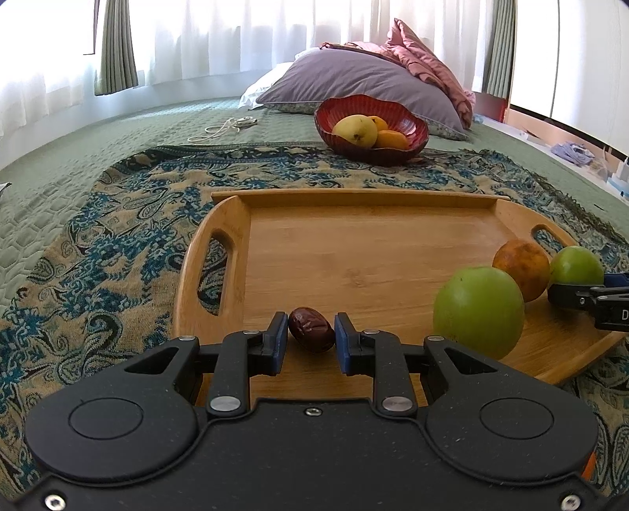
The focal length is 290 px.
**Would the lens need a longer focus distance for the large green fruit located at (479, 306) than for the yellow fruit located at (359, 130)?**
no

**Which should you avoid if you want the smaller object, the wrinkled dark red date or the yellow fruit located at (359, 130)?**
the yellow fruit

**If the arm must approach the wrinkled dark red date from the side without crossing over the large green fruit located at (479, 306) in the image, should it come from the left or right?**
left

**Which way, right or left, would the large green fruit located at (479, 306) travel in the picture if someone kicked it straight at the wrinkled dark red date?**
left

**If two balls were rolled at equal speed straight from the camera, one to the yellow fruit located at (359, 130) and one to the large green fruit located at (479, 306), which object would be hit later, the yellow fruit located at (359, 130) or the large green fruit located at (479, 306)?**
the yellow fruit

